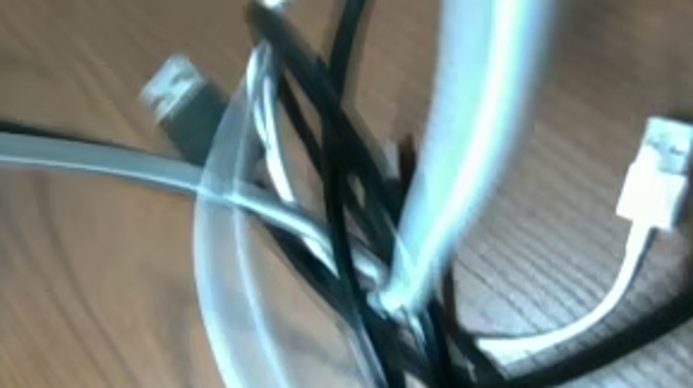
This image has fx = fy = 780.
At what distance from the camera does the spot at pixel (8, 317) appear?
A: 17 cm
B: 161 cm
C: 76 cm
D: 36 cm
D

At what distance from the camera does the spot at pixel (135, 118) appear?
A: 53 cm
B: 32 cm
B

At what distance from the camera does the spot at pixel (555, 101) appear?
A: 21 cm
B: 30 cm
A

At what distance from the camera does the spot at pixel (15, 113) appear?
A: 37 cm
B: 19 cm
A

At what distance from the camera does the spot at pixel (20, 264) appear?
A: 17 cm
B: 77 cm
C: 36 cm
C

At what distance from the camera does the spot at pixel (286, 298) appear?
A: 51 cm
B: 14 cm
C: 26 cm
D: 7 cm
C

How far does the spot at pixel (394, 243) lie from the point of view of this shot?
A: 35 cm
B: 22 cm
B

